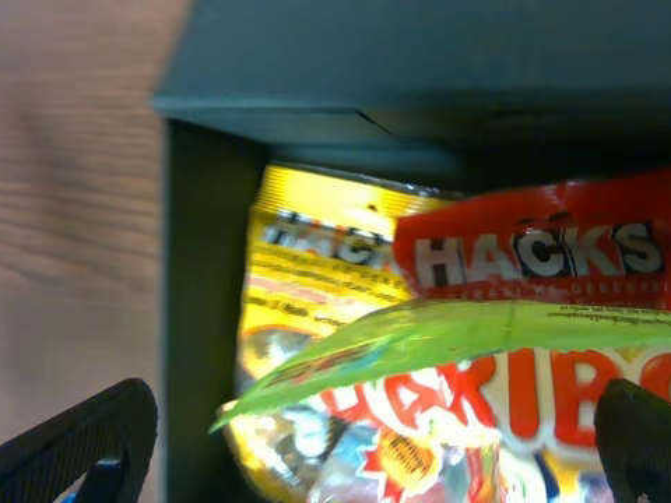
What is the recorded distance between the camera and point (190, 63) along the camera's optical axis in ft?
0.540

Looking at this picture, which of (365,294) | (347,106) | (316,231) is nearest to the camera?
(347,106)

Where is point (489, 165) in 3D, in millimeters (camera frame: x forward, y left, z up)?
(197, -69, 38)

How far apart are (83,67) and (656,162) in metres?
0.314

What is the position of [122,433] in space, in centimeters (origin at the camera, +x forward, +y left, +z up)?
(8.7, 3.9, -3.4)

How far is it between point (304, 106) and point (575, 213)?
3.99 inches

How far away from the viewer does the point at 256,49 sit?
0.159 metres

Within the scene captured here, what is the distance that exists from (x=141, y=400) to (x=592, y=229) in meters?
0.148

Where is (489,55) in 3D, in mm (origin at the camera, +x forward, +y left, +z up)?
(128, -45, 57)

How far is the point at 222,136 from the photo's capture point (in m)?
0.198

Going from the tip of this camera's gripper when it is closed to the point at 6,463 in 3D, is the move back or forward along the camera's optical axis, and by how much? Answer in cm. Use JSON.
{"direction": "back", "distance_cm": 3.1}

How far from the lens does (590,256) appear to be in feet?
0.503

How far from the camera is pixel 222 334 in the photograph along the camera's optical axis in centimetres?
20.8

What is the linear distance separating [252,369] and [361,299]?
56 millimetres

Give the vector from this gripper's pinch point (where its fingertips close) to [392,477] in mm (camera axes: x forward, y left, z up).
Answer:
(67, -13, -47)

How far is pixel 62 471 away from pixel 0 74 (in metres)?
0.340

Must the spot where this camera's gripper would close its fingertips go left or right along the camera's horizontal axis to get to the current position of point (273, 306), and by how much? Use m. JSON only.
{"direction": "left", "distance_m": 0.034}

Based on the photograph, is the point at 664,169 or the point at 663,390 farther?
the point at 664,169

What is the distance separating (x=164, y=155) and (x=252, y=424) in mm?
116

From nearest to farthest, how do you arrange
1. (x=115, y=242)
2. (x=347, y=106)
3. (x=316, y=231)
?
(x=347, y=106) < (x=316, y=231) < (x=115, y=242)

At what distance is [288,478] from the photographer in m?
0.199

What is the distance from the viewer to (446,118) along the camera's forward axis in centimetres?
13.9

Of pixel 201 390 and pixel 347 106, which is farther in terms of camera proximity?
pixel 201 390

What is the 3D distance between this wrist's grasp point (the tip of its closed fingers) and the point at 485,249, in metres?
0.086

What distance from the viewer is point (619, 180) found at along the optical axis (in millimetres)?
152

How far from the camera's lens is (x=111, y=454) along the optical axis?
83mm

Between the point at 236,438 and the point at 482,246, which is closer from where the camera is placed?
the point at 482,246
